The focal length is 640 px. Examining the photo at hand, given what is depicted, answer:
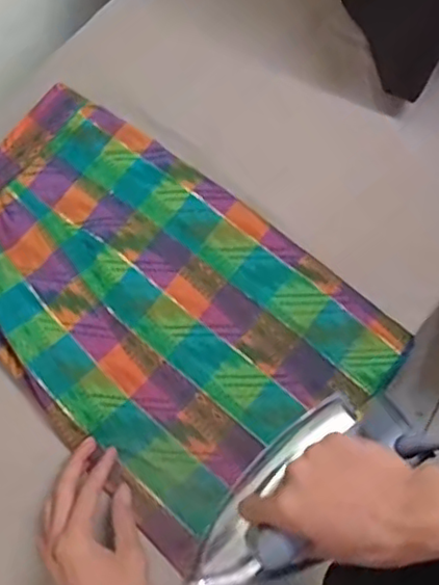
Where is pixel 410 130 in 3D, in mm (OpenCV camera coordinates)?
(195, -167, 664)

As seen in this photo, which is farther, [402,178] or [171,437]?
[402,178]

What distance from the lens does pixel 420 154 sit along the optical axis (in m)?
0.663

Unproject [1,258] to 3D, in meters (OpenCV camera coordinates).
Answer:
(-0.200, -0.031, 0.578)

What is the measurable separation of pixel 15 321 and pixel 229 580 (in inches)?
11.14

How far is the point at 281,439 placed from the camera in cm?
57.9

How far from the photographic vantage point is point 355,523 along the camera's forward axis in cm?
44.1

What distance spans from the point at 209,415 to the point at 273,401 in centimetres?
5.8

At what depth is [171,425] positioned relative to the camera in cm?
57.6

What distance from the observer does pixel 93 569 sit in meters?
0.487

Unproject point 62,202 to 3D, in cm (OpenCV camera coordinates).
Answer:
(-15.2, -8.8, 61.2)

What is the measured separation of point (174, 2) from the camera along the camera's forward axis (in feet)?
2.209

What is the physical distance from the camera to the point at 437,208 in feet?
2.147

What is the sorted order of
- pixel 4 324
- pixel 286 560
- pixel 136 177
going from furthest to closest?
1. pixel 136 177
2. pixel 4 324
3. pixel 286 560

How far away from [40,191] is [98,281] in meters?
0.105

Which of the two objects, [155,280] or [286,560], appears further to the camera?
[155,280]

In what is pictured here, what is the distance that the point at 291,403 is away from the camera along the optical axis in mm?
587

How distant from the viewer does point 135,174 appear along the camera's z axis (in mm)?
622

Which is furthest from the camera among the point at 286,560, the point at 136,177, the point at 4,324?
the point at 136,177

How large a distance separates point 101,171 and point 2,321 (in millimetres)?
172

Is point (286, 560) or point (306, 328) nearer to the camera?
point (286, 560)

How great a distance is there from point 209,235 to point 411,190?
8.34 inches

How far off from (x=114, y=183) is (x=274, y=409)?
0.262 m
